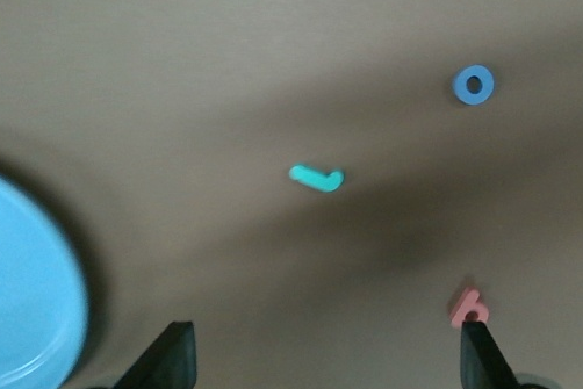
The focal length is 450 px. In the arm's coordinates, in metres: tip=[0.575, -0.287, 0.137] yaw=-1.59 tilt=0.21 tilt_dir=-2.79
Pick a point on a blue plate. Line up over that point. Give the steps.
Blue plate: pixel (35, 301)
Where the gripper would land: (325, 193)
Error right in the picture ≈ -0.193 m
Error up in the picture ≈ -0.063 m
Picture right, in the arm's axes = (cos(yaw), sin(yaw)) = (cos(-1.59), sin(-1.59)) = (-0.019, -1.000)
Picture up, in the arm's axes = (-sin(yaw), cos(yaw)) = (1.000, -0.019)
Move = error right × picture right + error up × picture up = -0.193 × (-0.019, -1.000) + (-0.063) × (1.000, -0.019) = (-0.059, 0.194) m
Target = tip + move = (0.575, -0.287) + (-0.059, 0.194) = (0.516, -0.093) m
Length of the move = √((-0.059)² + 0.194²) = 0.203 m
Already lined up (within 0.02 m)? 0.203 ≥ 0.02, so no
